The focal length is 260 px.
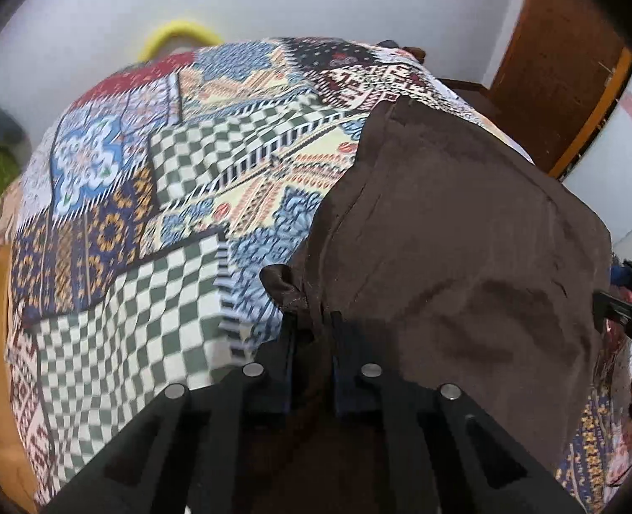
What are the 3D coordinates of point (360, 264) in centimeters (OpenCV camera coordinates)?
(2.2, 0.4, 12.7)

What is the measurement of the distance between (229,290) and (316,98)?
24.9 cm

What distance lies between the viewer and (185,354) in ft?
0.39

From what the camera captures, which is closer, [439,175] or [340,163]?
[439,175]

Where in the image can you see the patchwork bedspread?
(144, 280)

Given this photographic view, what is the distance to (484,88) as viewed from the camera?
1.44m

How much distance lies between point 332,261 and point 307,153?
108 mm

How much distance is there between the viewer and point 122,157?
219 millimetres

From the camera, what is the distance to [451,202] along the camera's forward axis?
0.466 feet

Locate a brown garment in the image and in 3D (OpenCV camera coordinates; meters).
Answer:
(458, 258), at (0.079, 0.001, 0.128)

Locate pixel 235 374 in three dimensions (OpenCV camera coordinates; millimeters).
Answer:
(-26, 37, 73)

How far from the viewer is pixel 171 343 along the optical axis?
0.12 meters

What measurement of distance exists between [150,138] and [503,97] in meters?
2.27

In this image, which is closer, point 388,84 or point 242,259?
point 242,259

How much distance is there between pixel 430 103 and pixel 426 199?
257 millimetres

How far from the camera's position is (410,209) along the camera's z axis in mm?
140

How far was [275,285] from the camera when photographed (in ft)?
0.40

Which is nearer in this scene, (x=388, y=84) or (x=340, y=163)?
(x=340, y=163)

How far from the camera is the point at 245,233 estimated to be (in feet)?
0.58
